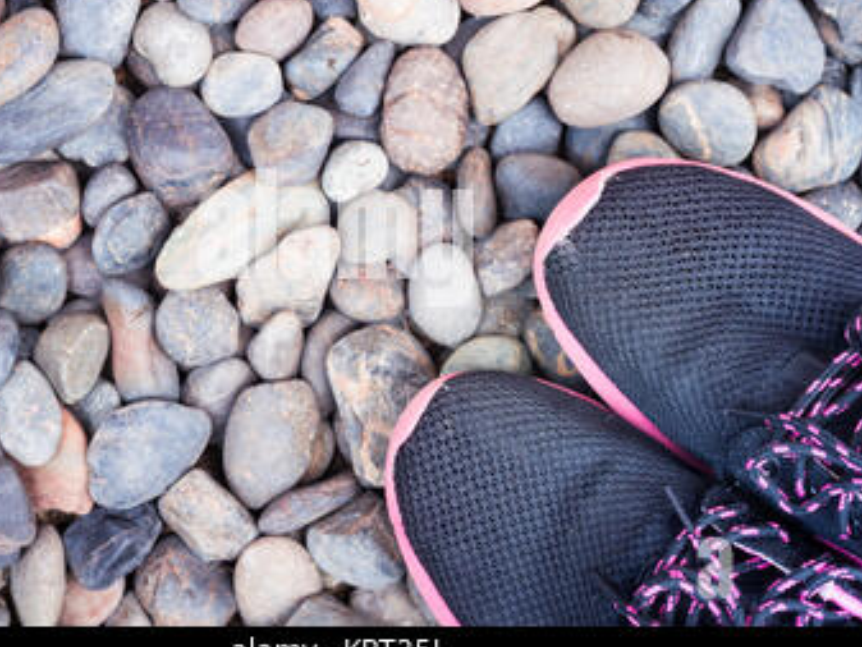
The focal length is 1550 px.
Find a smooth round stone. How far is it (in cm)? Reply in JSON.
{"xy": [374, 392], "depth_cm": 52.5}
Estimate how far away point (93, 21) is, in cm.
51.5
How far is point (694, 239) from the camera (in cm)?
51.6
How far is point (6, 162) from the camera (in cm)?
52.0
